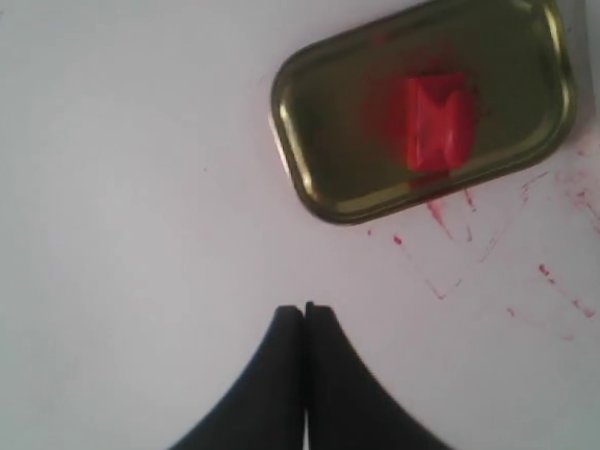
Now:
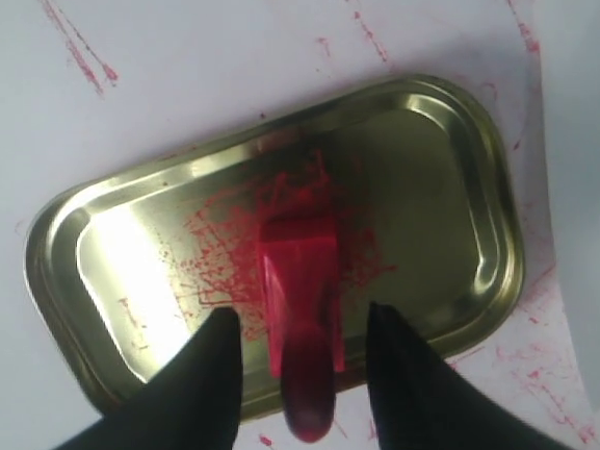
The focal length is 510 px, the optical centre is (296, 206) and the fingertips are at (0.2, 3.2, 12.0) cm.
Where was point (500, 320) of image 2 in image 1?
[559, 143]
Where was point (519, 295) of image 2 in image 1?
[571, 130]
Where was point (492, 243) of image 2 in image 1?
[554, 93]
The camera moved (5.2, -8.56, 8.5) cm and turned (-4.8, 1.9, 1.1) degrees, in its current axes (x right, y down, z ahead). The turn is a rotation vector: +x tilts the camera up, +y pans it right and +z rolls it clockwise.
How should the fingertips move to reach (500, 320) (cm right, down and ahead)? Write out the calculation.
Same point in image 1: (559, 143)
Lens distortion: small
Without the rotation = (559, 143) rotated by (4.8, -1.9, -1.1) degrees = (540, 96)
Disparity in y = 96 − 320 = -224 px
Pixels from centre = 96 − 206 = -110 px
Depth = (focal length × move down − pixels from centre × move ahead) ÷ disparity = (510 × (-8.56) − (-110) × 8.5) ÷ (-224) = (-4365.6 − (-935)) ÷ (-224) = -3430.6 ÷ (-224) = 15.3 cm
Right of the camera = (x − centre x) × depth ÷ focal length = (500 − 296) × 15.3 ÷ 510 = 6.1 cm
Down from the camera = (y − centre y) × depth ÷ focal length = (320 − 206) × 15.3 ÷ 510 = 3.4 cm
From the fingertips = (right, down, depth) − fingertips = (6.1, 3.4, 15.3) − (0.2, 3.2, 12.0) = (5.9, 0.2, 3.3) cm
Between the fingers? no
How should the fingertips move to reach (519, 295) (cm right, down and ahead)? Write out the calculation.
Same point in image 1: (571, 130)
Lens distortion: small
Without the rotation = (571, 130) rotated by (4.8, -1.9, -1.1) degrees = (552, 82)
Disparity in y = 82 − 295 = -213 px
Pixels from centre = 82 − 206 = -124 px
Depth = (focal length × move down − pixels from centre × move ahead) ÷ disparity = (510 × (-8.56) − (-124) × 8.5) ÷ (-213) = (-4365.6 − (-1054)) ÷ (-213) = -3311.6 ÷ (-213) = 15.5 cm
Right of the camera = (x − centre x) × depth ÷ focal length = (519 − 296) × 15.5 ÷ 510 = 6.8 cm
Down from the camera = (y − centre y) × depth ÷ focal length = (295 − 206) × 15.5 ÷ 510 = 2.7 cm
From the fingertips = (right, down, depth) − fingertips = (6.8, 2.7, 15.5) − (0.2, 3.2, 12.0) = (6.6, -0.5, 3.5) cm
Between the fingers? no
